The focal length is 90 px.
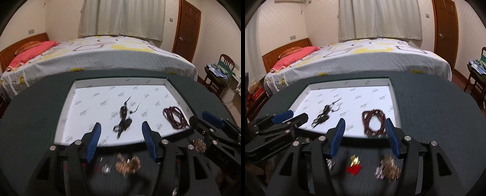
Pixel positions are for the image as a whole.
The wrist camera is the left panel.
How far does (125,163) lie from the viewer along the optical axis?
134 millimetres

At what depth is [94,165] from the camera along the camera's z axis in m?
0.129

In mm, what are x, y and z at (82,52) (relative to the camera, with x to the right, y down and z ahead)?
(-215, -273, 429)

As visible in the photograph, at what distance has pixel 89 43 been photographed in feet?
2.247

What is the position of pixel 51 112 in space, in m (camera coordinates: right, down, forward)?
(-0.202, 0.033, 0.208)

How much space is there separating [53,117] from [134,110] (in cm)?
21.9

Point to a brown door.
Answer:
(187,30)

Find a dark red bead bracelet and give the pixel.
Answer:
(174, 117)

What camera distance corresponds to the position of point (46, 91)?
281mm

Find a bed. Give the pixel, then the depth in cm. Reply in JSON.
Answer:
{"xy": [105, 57], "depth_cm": 44.1}

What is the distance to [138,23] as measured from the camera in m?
1.253

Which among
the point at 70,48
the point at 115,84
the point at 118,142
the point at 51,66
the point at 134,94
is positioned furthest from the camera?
the point at 70,48

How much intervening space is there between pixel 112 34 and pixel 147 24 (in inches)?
27.67

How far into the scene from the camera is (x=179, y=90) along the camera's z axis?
254 mm

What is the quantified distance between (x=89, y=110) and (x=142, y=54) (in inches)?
16.02

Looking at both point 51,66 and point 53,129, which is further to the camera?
point 51,66

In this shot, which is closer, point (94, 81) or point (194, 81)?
point (94, 81)

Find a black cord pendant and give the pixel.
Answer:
(124, 119)

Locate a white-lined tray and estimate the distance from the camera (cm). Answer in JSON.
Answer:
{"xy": [90, 108], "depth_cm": 22.3}

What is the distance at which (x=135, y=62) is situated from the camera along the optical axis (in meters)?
0.463

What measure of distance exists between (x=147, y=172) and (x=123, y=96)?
0.205 m

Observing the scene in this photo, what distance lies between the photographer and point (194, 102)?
0.919 ft
